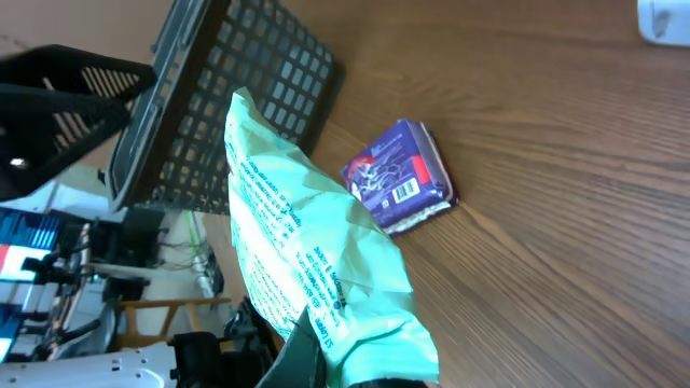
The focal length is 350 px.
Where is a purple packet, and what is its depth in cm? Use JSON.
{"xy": [396, 176], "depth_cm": 41.6}
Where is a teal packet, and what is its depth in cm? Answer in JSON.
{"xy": [321, 264], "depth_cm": 8.4}
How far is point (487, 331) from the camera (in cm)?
34.8
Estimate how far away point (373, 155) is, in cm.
45.8
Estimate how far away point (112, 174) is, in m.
0.586
